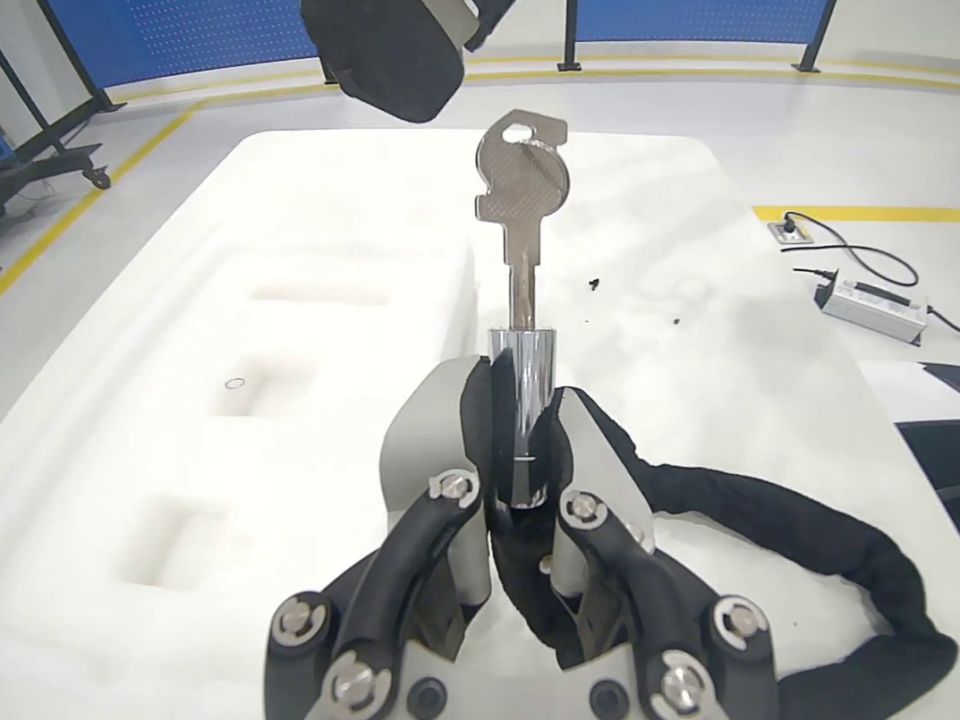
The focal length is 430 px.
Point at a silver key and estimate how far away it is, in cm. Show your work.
Pixel: (529, 182)
Edges: (520, 330), (524, 111)
Size in the image = √((524 − 520)² + (330 − 111)²) = 219 px
Real size ≈ 5.3 cm
Distance from the camera = focal length × real size / size in the image = 430 × 5.3 / 219 = 10.4 cm
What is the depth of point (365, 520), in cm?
18.6
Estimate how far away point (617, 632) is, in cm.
7.2
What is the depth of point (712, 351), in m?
0.31
